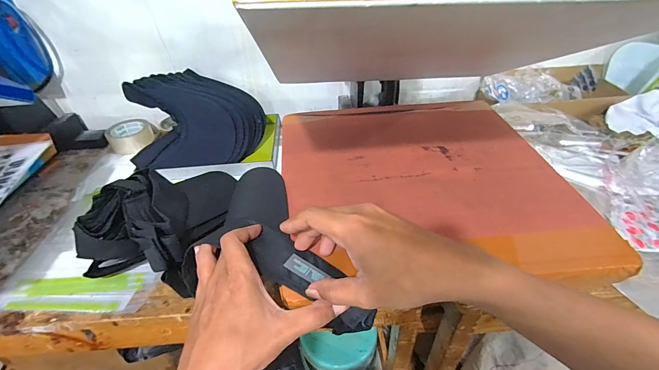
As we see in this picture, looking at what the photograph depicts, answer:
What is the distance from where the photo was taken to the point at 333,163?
479mm

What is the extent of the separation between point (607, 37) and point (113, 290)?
718 mm

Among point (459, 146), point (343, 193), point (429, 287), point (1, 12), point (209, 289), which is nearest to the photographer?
point (429, 287)

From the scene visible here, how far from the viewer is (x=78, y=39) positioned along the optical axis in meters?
0.715

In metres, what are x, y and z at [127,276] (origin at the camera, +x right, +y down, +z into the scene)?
(-0.327, 0.148, 0.522)

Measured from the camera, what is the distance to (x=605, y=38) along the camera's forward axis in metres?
0.333

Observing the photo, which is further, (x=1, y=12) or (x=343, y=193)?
(x=1, y=12)

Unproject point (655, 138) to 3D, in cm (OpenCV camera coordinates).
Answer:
(66.8, -9.6, 66.1)

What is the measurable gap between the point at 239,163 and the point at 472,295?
57.1cm

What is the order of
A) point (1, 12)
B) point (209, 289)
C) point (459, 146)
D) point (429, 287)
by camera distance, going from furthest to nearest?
point (1, 12), point (459, 146), point (209, 289), point (429, 287)

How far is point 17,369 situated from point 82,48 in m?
0.976

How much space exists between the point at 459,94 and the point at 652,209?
449mm

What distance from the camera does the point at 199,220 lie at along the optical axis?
501 mm

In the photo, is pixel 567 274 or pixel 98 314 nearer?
pixel 567 274

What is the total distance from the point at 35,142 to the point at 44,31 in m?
0.304

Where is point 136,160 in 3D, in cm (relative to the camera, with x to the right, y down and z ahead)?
(-41.7, -5.2, 69.5)

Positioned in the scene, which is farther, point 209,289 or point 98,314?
point 98,314

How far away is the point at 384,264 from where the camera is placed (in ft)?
0.831

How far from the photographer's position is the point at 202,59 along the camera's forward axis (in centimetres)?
75.9

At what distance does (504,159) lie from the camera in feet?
1.532

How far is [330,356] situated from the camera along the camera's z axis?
913mm

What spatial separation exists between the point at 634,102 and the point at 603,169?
0.276 meters

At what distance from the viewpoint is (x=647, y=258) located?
1.647 ft
